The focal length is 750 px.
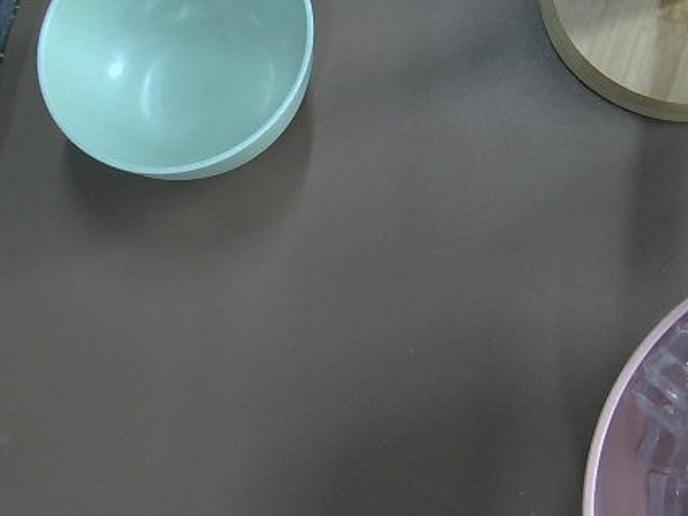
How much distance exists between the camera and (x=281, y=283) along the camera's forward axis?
38.5cm

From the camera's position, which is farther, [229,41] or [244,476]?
[229,41]

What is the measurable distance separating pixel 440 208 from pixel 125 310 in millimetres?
171

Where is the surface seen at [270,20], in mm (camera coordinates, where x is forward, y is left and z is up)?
(388, 38, 122)

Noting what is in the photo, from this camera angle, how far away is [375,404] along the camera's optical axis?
0.365m

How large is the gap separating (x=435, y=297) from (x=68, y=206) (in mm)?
203

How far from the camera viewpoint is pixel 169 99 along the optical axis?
1.331 feet

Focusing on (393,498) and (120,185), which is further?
(120,185)

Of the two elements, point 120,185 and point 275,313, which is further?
point 120,185

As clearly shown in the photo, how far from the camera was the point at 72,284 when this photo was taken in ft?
1.319

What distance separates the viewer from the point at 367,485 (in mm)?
357

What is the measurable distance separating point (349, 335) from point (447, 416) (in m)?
0.062

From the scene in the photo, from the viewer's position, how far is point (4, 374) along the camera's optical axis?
39.7 centimetres

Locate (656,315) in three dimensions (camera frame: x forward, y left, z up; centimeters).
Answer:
(35.3, -15.0, -2.8)

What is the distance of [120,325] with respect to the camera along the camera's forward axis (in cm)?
39.3

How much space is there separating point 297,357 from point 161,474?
3.44 inches

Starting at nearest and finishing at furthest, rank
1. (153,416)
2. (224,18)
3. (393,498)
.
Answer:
(393,498) < (153,416) < (224,18)

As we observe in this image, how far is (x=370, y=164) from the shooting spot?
391mm

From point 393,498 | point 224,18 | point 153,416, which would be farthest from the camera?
point 224,18

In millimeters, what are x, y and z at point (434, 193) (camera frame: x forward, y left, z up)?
(383, -46, 33)

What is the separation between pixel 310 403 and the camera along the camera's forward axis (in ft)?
1.213

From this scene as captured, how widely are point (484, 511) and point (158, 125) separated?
254 millimetres

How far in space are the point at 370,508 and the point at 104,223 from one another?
20.3 cm
